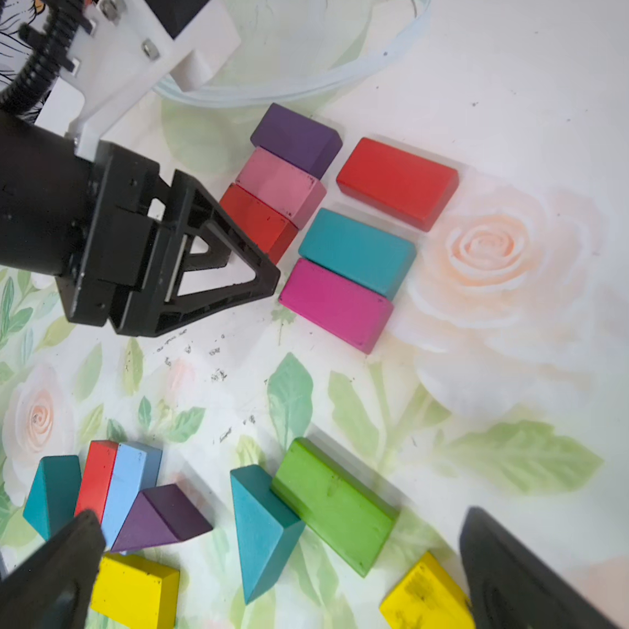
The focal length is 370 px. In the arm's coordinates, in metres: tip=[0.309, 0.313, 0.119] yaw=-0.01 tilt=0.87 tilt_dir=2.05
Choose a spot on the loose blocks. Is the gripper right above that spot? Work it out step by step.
Loose blocks: pixel (331, 506)
Where the gripper would land: (385, 476)
Error right in the image ≈ -0.023 m
Error up in the image ≈ -0.013 m
Image right, in the arm's axes = (cos(yaw), sin(yaw)) = (cos(-0.01), sin(-0.01)) = (1.000, -0.010)
Image up, in the arm's axes = (-sin(yaw), cos(yaw)) = (0.010, 1.000)
Move = error right × image right + error up × image up = -0.023 × (1.000, -0.010) + (-0.013) × (0.010, 1.000) = (-0.023, -0.013) m
Target = tip + move = (0.309, 0.313) + (-0.023, -0.013) = (0.286, 0.300) m
Distance to move = √((-0.023)² + (-0.013)²) = 0.026 m
Lined up (within 0.02 m)? 0.026 ≥ 0.02, so no
